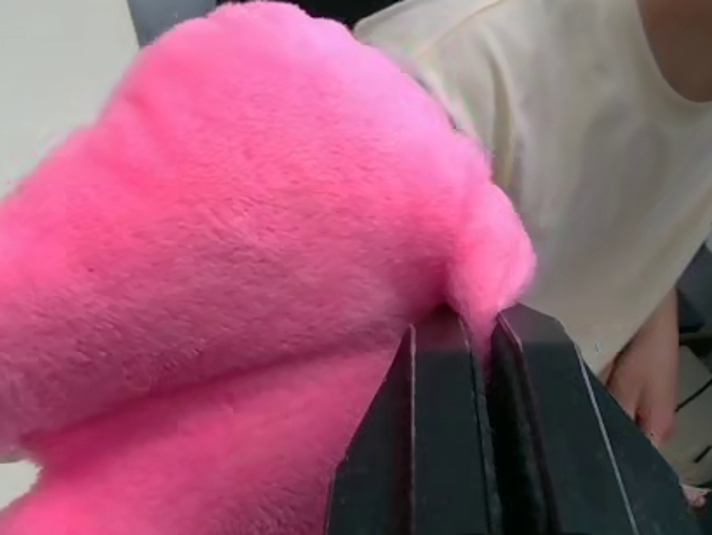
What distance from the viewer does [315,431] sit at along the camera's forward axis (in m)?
0.09

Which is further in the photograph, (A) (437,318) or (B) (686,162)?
(B) (686,162)

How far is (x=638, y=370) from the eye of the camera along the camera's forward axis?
0.63m

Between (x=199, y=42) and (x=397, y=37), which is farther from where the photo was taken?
(x=397, y=37)

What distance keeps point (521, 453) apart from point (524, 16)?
37.7cm

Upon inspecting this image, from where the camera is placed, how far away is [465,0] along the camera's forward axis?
15.77 inches

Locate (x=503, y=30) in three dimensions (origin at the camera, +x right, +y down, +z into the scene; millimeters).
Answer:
(86, -137, 394)

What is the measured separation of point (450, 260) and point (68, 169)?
2.08 inches

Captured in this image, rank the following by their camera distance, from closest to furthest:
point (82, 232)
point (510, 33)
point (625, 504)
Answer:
point (625, 504)
point (82, 232)
point (510, 33)

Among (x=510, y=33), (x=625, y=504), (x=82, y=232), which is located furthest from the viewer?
(x=510, y=33)

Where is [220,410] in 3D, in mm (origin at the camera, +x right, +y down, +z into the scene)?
(-18, 20, 95)

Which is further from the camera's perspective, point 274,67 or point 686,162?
point 686,162

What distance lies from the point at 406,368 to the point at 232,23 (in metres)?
0.05

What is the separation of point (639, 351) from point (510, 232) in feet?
1.93

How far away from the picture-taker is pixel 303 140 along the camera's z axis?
9.1cm

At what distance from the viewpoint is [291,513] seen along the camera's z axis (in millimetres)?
94

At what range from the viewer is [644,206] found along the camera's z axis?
498 millimetres

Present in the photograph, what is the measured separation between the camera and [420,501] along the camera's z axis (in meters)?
0.06

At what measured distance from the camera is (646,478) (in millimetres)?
63

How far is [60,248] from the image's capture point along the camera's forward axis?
0.290 feet

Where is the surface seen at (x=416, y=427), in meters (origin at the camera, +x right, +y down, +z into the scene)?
(0.006, 0.016, 0.067)

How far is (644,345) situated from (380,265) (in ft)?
1.97

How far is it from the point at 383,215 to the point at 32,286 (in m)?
0.04
